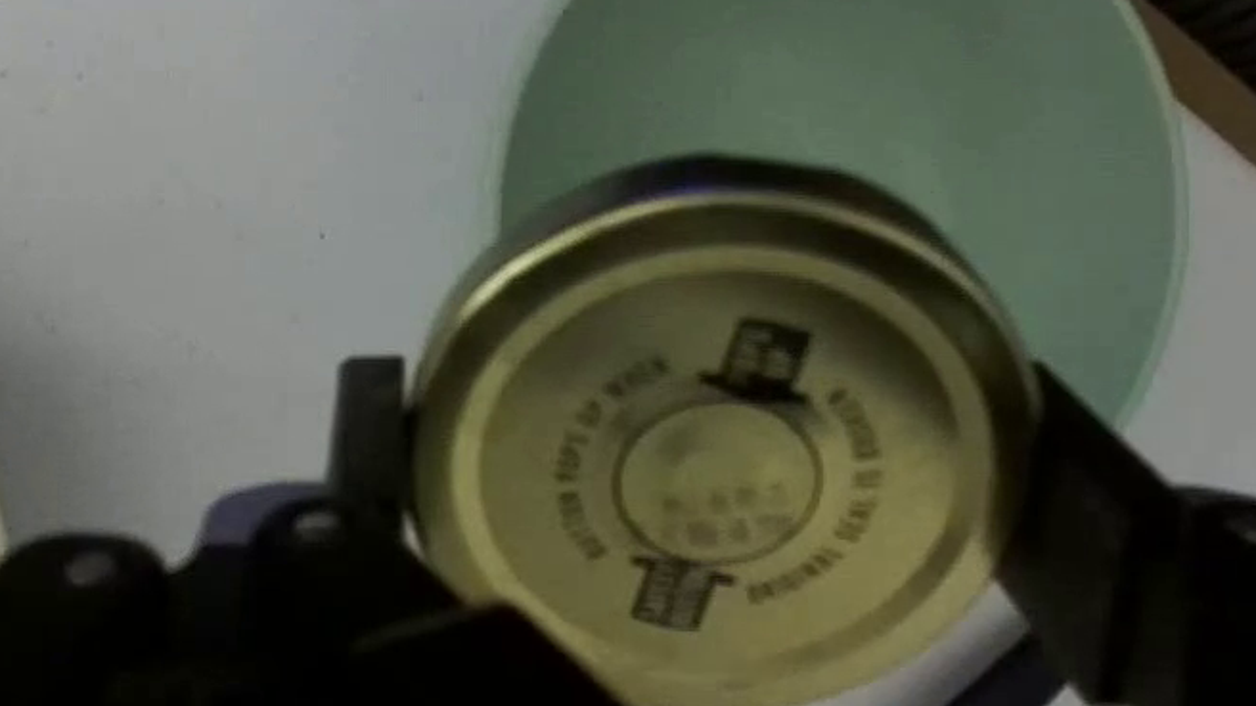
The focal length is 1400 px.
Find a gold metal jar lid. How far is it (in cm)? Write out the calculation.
Location: (724, 381)
Endpoints: (476, 265), (979, 591)
Span in pixels = √((979 - 476)² + (591 - 265)²) = 599 px
Physical span ≈ 6.6 cm
Distance from the camera = focal length × physical span / span in pixels = 1400 × 6.6 / 599 = 15.4 cm
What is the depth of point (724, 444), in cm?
14.6
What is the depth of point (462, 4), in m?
0.34
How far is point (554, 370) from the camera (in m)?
0.14
